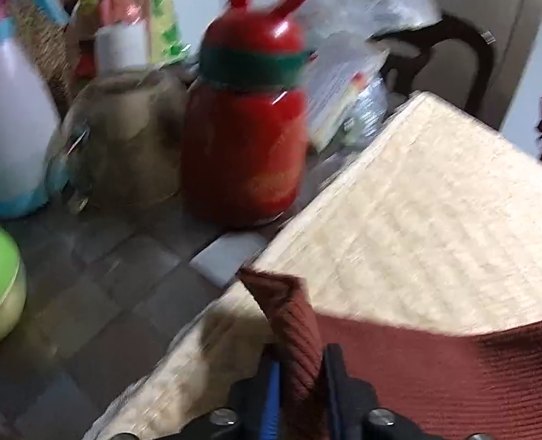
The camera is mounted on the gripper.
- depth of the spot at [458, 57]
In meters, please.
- 0.562 metres.
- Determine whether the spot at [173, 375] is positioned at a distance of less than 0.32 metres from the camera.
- Yes.
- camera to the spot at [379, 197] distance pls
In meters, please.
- 0.256 metres.
